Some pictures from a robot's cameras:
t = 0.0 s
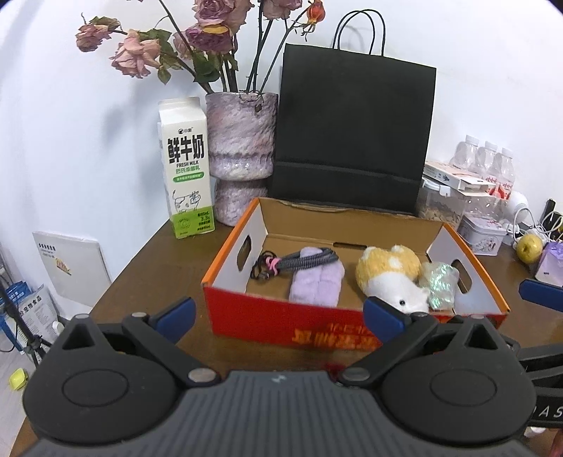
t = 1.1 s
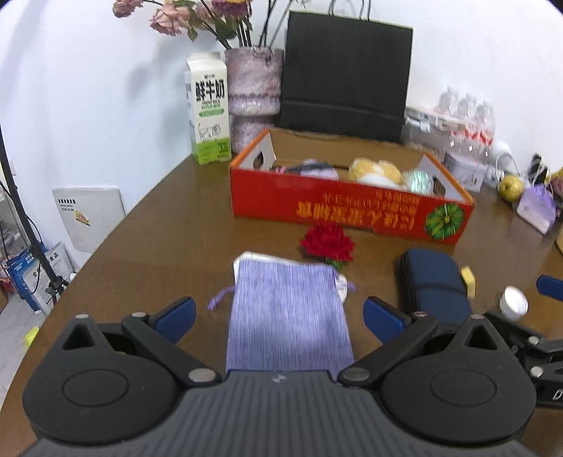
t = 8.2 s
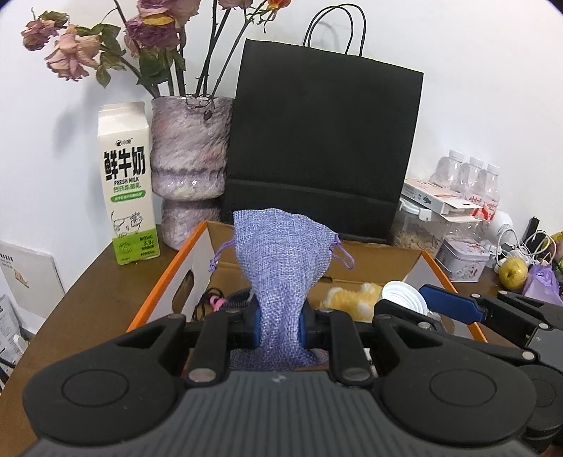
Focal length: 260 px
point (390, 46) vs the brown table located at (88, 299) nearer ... The brown table located at (88, 299).
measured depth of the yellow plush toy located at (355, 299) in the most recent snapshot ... 25.4 cm.
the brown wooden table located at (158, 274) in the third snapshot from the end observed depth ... 33.9 cm.
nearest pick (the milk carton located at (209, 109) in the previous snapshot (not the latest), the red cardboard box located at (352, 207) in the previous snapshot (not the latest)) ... The red cardboard box.
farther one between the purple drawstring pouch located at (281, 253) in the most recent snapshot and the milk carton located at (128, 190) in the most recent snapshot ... The milk carton.
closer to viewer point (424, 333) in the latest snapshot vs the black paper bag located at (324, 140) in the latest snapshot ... Point (424, 333) in the latest snapshot.
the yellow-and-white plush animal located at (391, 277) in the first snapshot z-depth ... 27.8 cm.
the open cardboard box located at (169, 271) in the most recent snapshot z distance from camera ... 23.8 cm.
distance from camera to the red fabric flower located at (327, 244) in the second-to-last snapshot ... 26.3 cm.
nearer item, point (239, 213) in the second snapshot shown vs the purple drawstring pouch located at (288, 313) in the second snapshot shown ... The purple drawstring pouch located at (288, 313) in the second snapshot shown.
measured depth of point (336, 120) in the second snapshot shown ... 48.1 cm.
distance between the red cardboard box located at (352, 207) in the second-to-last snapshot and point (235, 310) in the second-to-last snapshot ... 18.8 cm.
